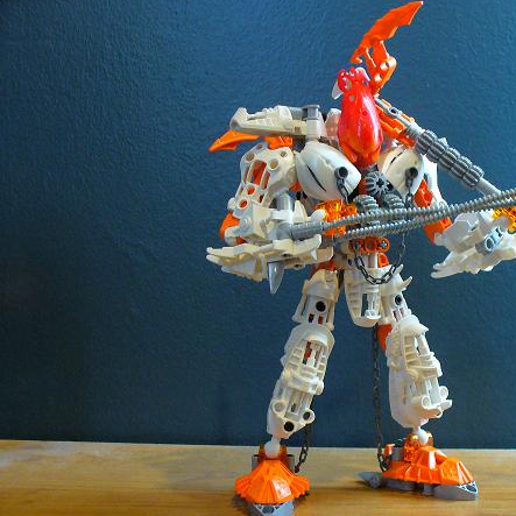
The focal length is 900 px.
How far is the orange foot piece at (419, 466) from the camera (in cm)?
52.6
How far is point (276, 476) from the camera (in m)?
0.478
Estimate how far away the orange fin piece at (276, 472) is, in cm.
49.1
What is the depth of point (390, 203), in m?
0.486
